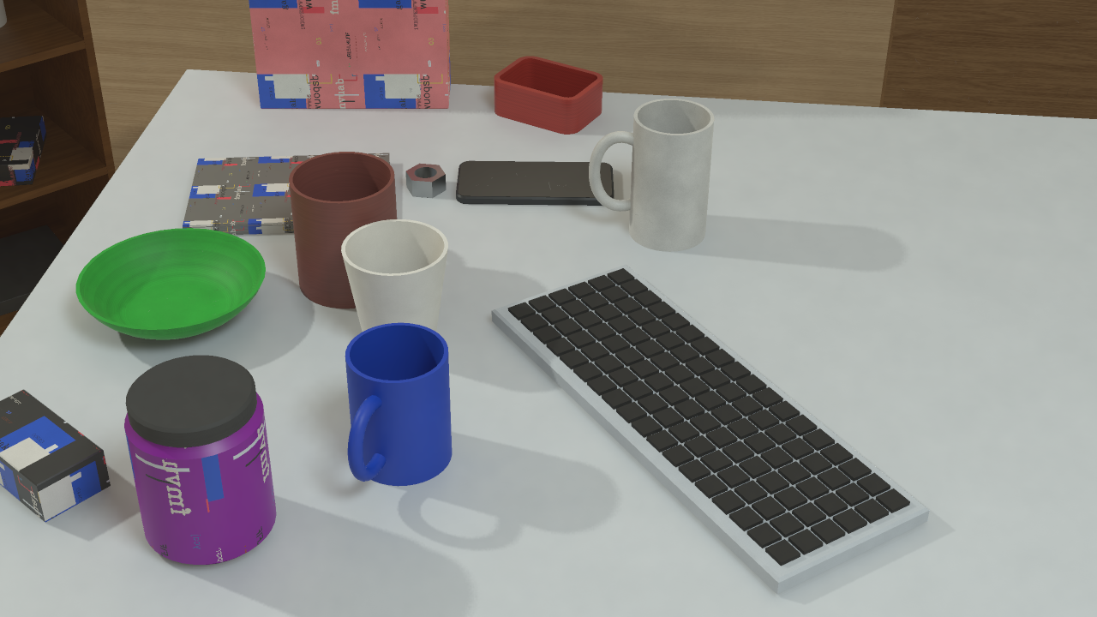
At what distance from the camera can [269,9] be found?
1472 millimetres

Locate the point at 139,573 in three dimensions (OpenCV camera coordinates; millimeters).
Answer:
(-264, 171, 989)

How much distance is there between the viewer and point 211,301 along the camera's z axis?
1.24 meters

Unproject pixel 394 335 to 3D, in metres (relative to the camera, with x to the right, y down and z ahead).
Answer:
(-0.108, 0.019, 1.071)

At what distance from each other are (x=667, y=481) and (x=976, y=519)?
0.21m

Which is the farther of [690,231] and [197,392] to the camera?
[690,231]

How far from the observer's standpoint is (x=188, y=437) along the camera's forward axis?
0.93m

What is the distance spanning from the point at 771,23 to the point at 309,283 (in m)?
2.28

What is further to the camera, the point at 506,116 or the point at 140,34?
the point at 140,34

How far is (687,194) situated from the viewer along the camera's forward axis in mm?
1287

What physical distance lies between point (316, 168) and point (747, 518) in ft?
1.55

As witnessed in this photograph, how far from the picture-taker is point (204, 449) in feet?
3.09

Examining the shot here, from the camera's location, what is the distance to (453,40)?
3249mm

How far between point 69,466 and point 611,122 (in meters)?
0.68

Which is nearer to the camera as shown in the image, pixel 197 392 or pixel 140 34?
pixel 197 392

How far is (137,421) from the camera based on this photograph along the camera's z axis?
0.94 m

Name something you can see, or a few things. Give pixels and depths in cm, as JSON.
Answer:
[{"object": "nut", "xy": [426, 180], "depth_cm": 138.1}, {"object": "jar", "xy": [200, 459], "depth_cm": 94.0}]

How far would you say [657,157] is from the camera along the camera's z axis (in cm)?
126.8
